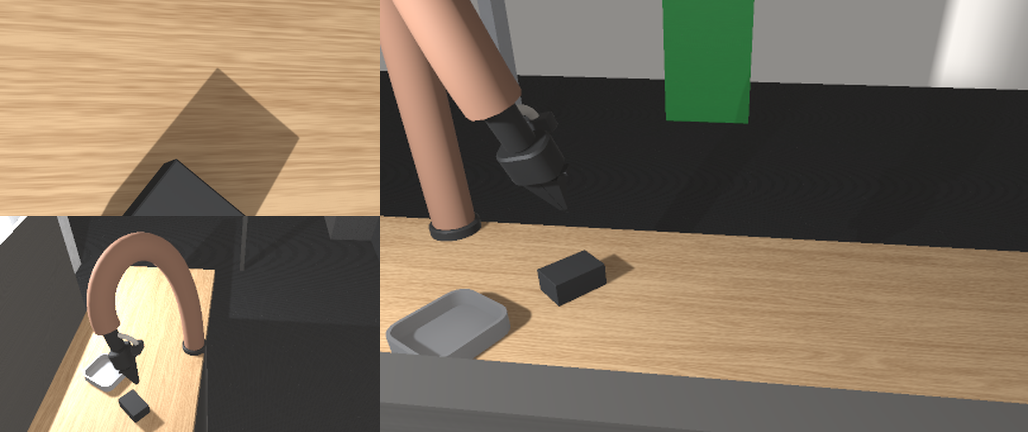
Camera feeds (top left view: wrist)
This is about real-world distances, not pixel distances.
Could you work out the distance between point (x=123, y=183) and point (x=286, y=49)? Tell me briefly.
Straight-line distance, point (x=123, y=183) to point (x=286, y=49): 0.123 meters.
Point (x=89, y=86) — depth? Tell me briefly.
Point (x=89, y=86) has a depth from the camera of 0.243 meters.
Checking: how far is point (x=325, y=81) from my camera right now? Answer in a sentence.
The estimated depth of point (x=325, y=81) from the camera is 0.272 meters.
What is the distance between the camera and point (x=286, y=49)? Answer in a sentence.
In this image, the depth of point (x=286, y=49) is roughly 0.271 meters.
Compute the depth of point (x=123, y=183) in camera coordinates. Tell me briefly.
The camera is separated from point (x=123, y=183) by 0.238 meters.
